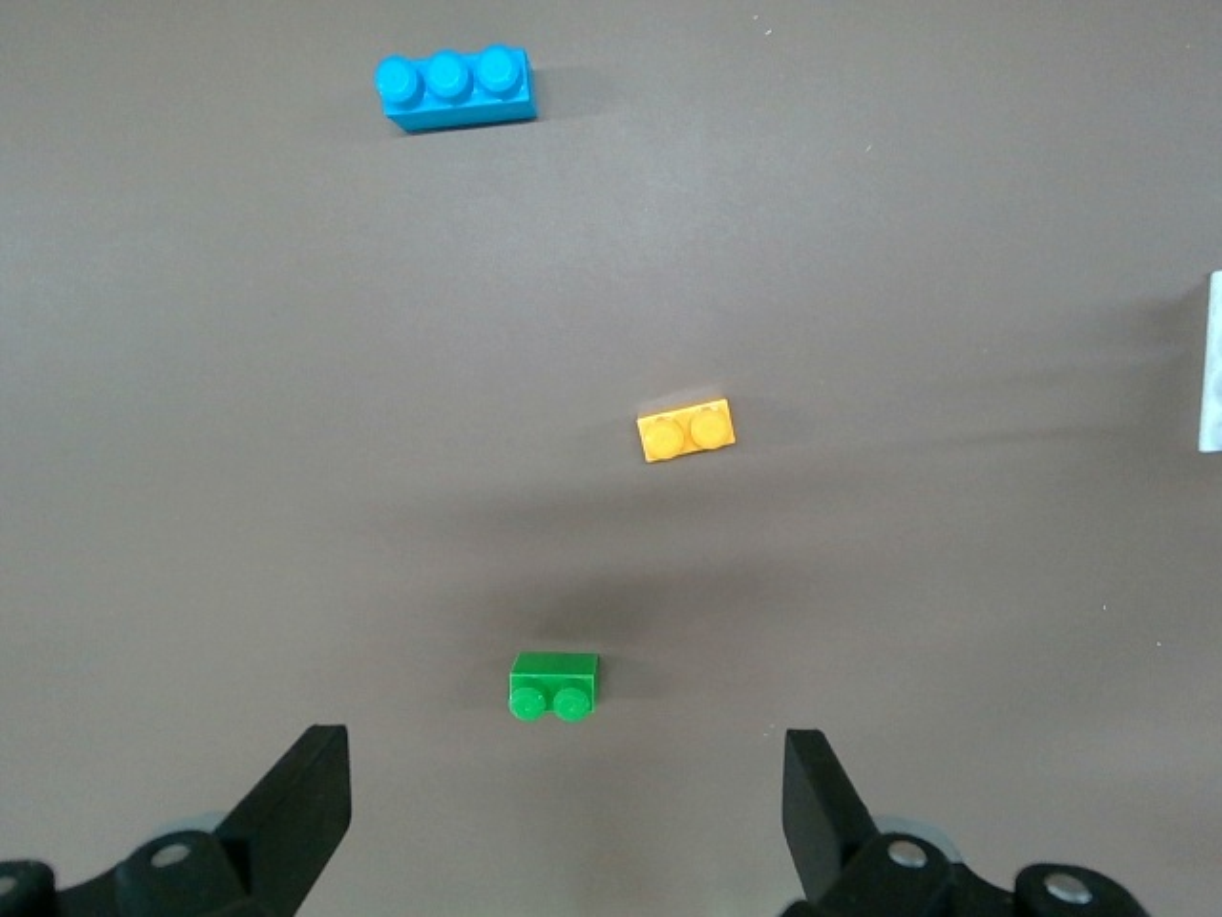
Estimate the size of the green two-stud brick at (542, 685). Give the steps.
True size ≈ 6.2 cm
Opposite edges: (511, 684), (597, 688)
Apparent size = √((597 - 511)² + (688 - 684)²) = 86 px
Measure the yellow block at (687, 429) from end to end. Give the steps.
True size ≈ 5.9 cm
Opposite edges: (643, 440), (730, 420)
Apparent size = √((730 - 643)² + (440 - 420)²) = 89 px
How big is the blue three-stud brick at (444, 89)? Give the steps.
True size ≈ 9.4 cm
Opposite edges: (380, 96), (532, 80)
Apparent size = √((532 - 380)² + (96 - 80)²) = 153 px
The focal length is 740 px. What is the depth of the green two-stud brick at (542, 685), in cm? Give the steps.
Distance = focal length · true size / apparent size = 740 · 6.2 / 86 = 53.3 cm
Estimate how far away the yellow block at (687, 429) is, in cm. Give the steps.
Distance = focal length · true size / apparent size = 740 · 5.9 / 89 = 49.1 cm
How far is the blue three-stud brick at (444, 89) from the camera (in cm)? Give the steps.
Distance = focal length · true size / apparent size = 740 · 9.4 / 153 = 45.5 cm
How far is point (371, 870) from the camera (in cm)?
61.3
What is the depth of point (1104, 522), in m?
0.542
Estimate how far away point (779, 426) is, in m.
0.536
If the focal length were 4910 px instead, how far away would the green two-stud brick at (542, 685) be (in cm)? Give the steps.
Distance = focal length · true size / apparent size = 4910 · 6.2 / 86 = 354.0 cm
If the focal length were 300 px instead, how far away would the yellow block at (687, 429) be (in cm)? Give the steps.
Distance = focal length · true size / apparent size = 300 · 5.9 / 89 = 19.9 cm
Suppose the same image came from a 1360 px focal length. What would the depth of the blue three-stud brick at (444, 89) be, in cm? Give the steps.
Distance = focal length · true size / apparent size = 1360 · 9.4 / 153 = 83.6 cm
